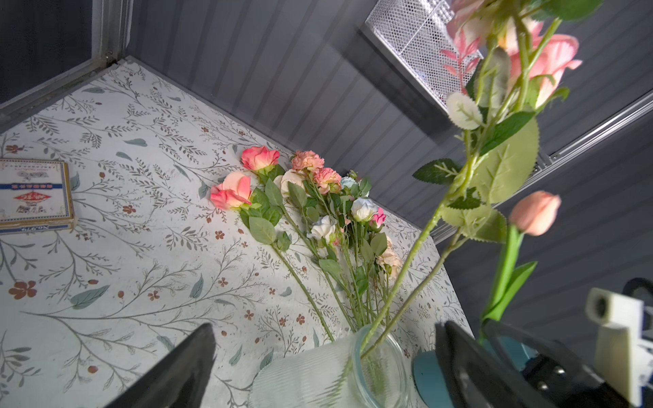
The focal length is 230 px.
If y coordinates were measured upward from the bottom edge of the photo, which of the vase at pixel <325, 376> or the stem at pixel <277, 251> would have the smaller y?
the vase
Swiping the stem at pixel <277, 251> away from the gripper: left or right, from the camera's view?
left
